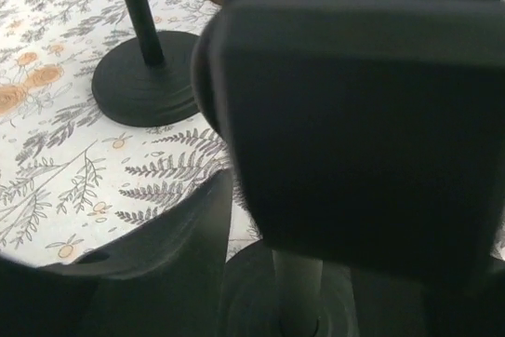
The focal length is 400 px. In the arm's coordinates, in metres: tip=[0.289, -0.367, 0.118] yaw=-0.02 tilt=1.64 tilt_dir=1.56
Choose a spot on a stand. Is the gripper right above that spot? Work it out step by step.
Stand: pixel (140, 85)
Going straight down, the gripper lands at: (289, 298)
Gap right in the image ≈ -0.124 m
Gap up in the image ≈ 0.164 m
Image right, in the arm's axes = (cos(yaw), sin(yaw)) = (cos(-0.02), sin(-0.02)) = (1.000, -0.020)
Image up, in the arm's axes = (-sin(yaw), cos(yaw)) = (0.020, 1.000)
Move = gap right × image right + gap up × image up = -0.124 × (1.000, -0.020) + 0.164 × (0.020, 1.000) = (-0.121, 0.166) m
Target = tip + move = (0.289, -0.367) + (-0.121, 0.166) = (0.168, -0.201) m
Length of the move = √((-0.121)² + 0.166²) = 0.205 m
Lined up (within 0.02 m)? 0.205 ≥ 0.02, so no
